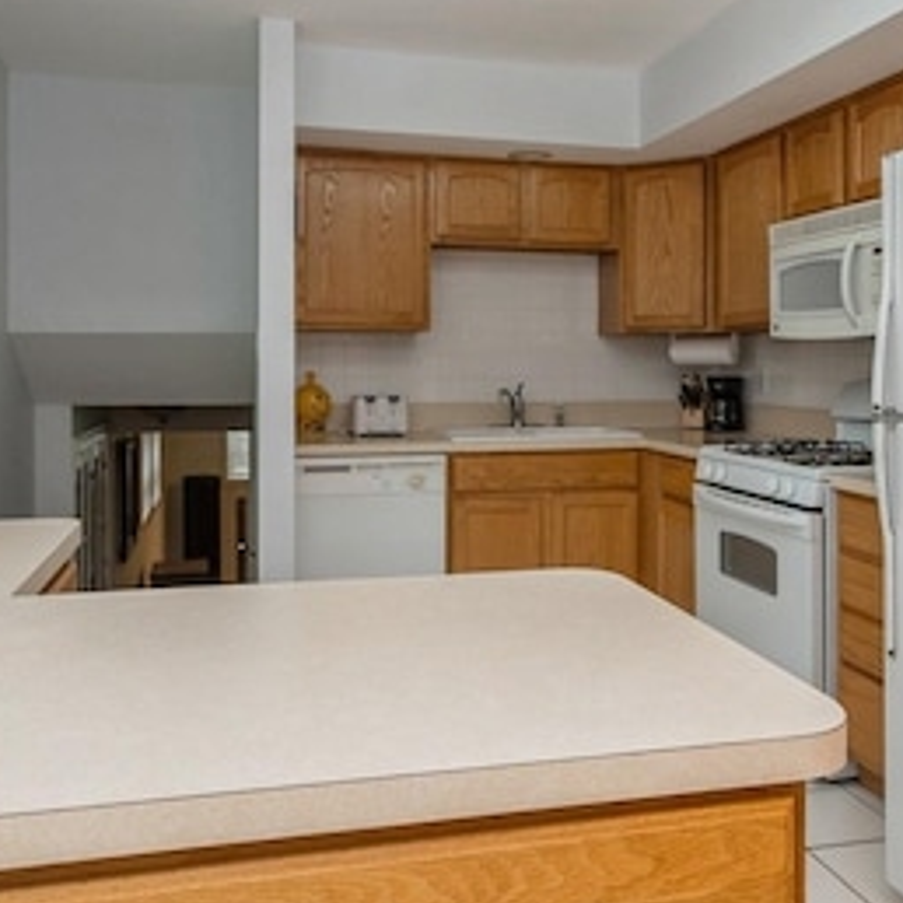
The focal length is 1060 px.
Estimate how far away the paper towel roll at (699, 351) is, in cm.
457.4
